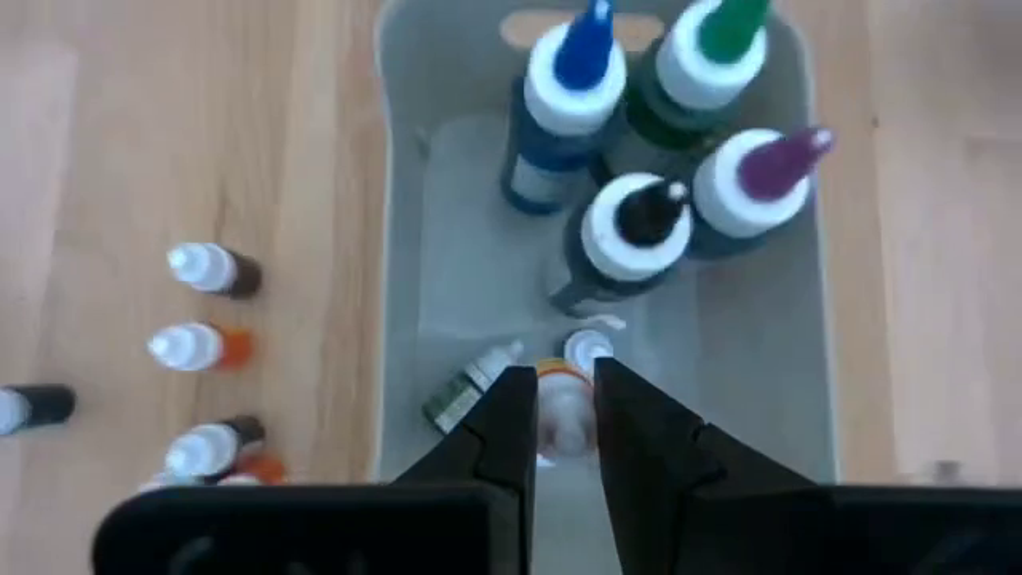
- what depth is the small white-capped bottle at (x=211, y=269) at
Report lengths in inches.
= 7.4
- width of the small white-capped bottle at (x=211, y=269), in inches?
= 0.7
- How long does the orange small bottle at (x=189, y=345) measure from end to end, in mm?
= 37
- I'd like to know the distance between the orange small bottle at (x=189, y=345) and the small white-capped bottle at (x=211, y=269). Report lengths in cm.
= 2.8
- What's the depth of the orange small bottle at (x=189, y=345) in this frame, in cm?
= 18.3
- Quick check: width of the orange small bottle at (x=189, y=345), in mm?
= 17
